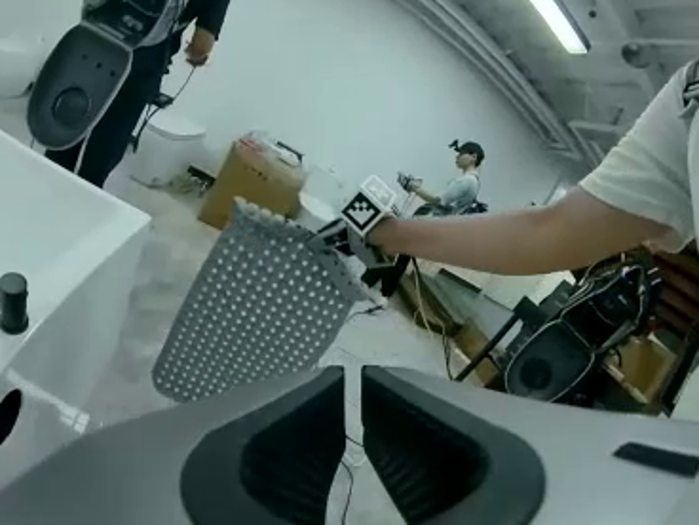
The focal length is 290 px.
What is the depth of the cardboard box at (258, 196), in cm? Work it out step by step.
Real size ≈ 60.6 cm
Endpoints: (217, 176), (293, 214)
Apparent size = sqrt((293 - 217)^2 + (214 - 176)^2) = 85 px
Depth = focal length * real size / apparent size = 290 * 60.6 / 85 = 206.8 cm
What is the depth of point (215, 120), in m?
2.343
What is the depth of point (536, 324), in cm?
165.5
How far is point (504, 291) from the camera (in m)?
3.898
